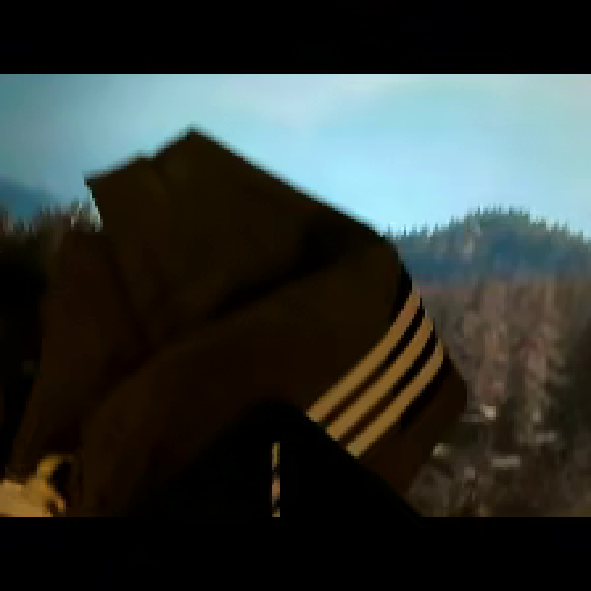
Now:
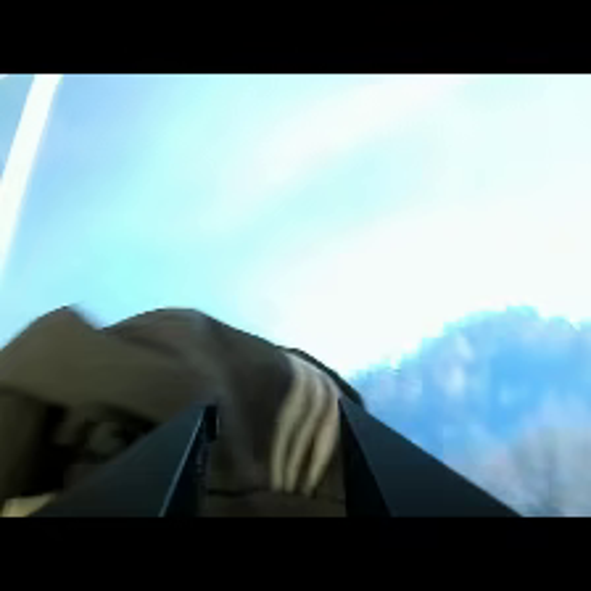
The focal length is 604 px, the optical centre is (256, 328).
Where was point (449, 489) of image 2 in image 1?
on the gripper
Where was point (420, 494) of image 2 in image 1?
on the gripper
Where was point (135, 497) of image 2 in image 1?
on the gripper
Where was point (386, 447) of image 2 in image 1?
on the gripper
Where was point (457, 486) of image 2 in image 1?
on the gripper
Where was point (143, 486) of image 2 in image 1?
on the gripper
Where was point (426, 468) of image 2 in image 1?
on the gripper
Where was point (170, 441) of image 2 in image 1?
on the gripper
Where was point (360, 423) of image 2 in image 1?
on the gripper
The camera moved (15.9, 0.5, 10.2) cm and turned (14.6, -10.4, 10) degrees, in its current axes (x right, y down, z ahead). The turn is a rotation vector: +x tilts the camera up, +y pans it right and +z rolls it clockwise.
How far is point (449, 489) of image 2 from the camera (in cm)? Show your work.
In image 1: it moves with the camera, so can't triangulate
Depth: about 13.4 cm
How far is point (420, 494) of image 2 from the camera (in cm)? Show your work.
In image 1: it moves with the camera, so can't triangulate
Depth: about 13.2 cm
